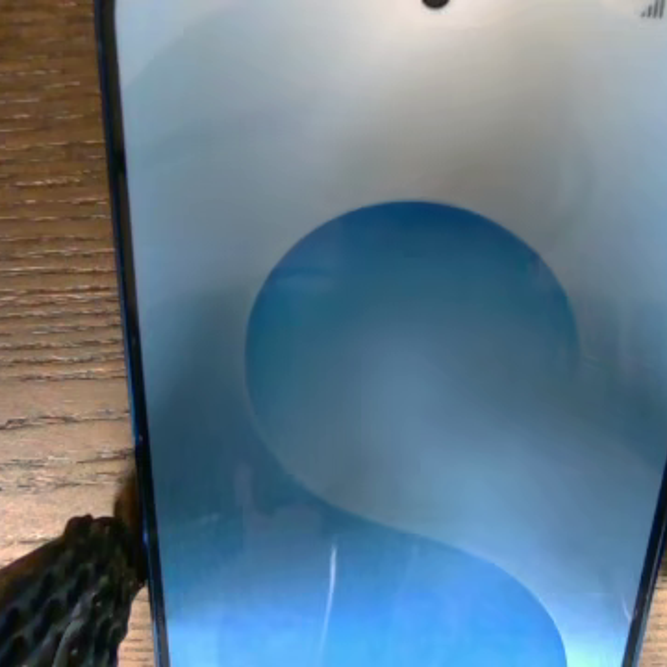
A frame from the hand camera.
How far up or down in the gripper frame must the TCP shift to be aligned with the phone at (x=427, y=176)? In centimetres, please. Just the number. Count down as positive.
-5.7

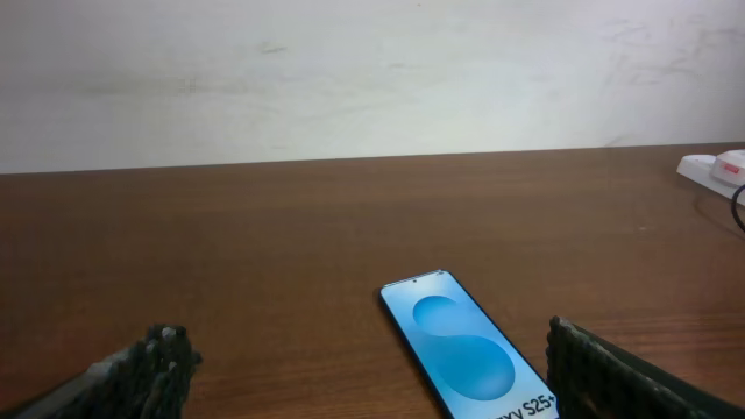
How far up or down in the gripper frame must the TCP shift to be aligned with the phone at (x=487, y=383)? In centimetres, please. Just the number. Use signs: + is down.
+15.9

